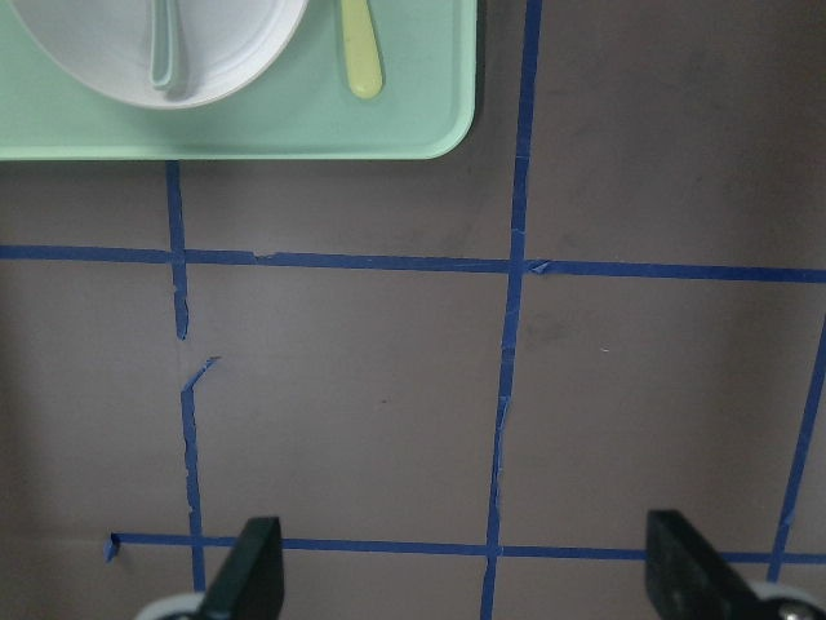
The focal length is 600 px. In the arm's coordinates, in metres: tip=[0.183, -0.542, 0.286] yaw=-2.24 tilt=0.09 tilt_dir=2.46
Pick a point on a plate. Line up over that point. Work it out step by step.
Plate: at (98, 39)
Where the gripper would land: (435, 315)
Error right in the image ≈ -0.213 m
Error up in the image ≈ 0.189 m
Image right, in the arm's axes = (cos(yaw), sin(yaw)) = (cos(-2.24), sin(-2.24)) = (-0.620, -0.784)
Image up, in the arm's axes = (-sin(yaw), cos(yaw)) = (0.784, -0.620)
Move = error right * image right + error up * image up = -0.213 * (-0.620, -0.784) + 0.189 * (0.784, -0.620) = (0.280, 0.050) m
Target = tip + move = (0.183, -0.542) + (0.280, 0.050) = (0.463, -0.492) m
Distance to move = sqrt(0.280^2 + 0.050^2) = 0.284 m
Lined up to begin with (within 0.02 m)? 0.284 >= 0.02, so no
